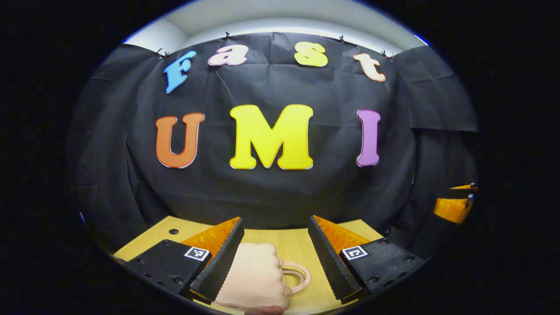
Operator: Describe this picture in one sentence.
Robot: A fisheye view from a gripper shows a pale pinkish object with a loop-shaped handle on a wooden surface, in front of a black cloth with colourful letters on it.
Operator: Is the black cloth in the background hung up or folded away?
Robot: The black cloth is hung up and spread out like a backdrop.
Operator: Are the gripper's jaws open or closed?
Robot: They are open.
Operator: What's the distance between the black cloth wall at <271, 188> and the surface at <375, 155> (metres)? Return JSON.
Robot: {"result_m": 0.536}
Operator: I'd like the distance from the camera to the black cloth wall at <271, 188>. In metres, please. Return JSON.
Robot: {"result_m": 0.557}
